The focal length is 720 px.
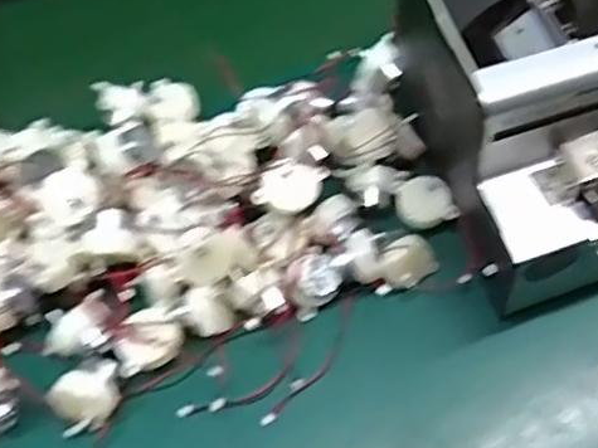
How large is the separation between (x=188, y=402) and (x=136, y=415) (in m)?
0.030

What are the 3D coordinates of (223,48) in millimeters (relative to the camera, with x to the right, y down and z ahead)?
(-69, -172, 738)

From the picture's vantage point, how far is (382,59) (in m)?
0.514

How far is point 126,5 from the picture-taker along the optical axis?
73.0 centimetres

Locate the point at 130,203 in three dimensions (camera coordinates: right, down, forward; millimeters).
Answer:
(-101, -13, 480)

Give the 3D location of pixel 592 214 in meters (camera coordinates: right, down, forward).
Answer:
(0.160, -0.005, 0.373)

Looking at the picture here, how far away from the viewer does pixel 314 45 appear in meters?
0.719

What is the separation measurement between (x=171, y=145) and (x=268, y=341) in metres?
0.146

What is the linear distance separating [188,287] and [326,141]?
133 millimetres

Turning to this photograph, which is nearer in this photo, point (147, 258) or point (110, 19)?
point (147, 258)

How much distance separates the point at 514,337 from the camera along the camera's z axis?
1.398 feet

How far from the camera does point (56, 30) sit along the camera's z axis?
73.2cm

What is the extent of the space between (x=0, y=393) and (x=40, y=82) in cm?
38.5

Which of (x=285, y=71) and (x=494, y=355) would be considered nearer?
(x=494, y=355)

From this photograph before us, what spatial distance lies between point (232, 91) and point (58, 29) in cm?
16.3

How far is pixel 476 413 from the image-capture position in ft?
1.358

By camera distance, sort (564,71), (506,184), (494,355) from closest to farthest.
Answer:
(564,71) < (506,184) < (494,355)

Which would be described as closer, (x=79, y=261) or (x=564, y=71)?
(x=564, y=71)

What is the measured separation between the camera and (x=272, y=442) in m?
0.421

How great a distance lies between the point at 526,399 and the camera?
40.9cm

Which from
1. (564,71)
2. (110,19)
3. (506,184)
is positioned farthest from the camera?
(110,19)

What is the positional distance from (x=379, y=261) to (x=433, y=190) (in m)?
0.061

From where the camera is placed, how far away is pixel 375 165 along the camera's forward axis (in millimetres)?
465
